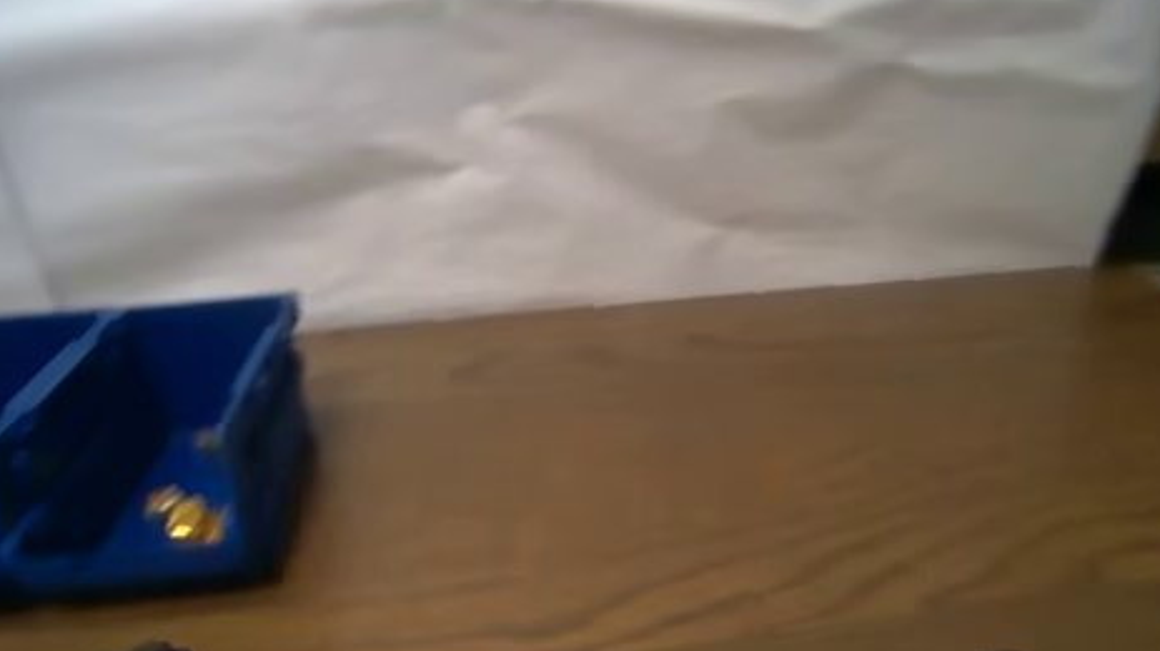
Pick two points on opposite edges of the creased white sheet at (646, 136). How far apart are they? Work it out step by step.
Real span ≈ 79.8 cm
Opposite edges: (3, 136), (1148, 136)
Span in pixels = 1148 − 3 = 1145 px
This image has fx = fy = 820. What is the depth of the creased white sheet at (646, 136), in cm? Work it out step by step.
Depth = focal length × real span / span in pixels = 820 × 79.8 / 1145 = 57.1 cm
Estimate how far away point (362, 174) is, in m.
0.556
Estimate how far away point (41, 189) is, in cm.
52.9
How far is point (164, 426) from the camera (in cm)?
47.5
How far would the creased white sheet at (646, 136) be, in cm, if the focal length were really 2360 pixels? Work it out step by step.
Depth = focal length × real span / span in pixels = 2360 × 79.8 / 1145 = 164.5 cm
